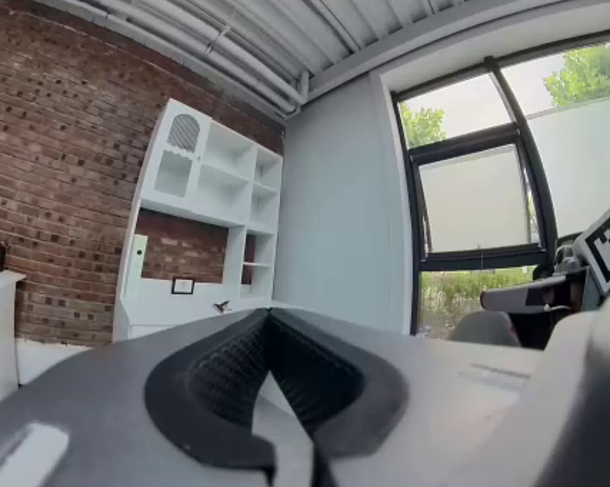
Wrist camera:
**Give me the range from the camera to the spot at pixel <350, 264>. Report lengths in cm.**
Roughly 162.8cm.

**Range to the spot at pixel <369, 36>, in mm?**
Roughly 1442mm.

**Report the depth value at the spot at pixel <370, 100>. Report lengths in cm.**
Roughly 165.3cm.

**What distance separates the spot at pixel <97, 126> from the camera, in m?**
Roughly 0.845m.

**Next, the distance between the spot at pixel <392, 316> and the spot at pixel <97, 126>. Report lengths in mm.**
Roughly 2266mm.

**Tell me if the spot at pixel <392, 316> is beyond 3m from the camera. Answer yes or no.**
No.

